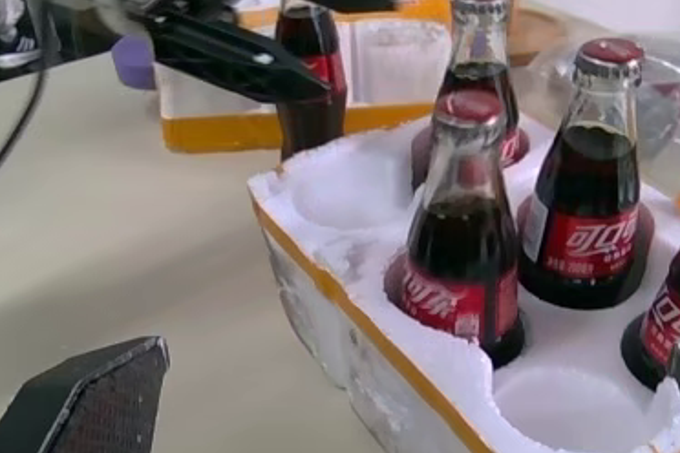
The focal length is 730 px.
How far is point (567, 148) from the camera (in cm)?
31.4
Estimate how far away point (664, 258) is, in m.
0.34
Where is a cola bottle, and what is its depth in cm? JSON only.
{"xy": [585, 245], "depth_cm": 32.6}
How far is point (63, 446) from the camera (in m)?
0.07
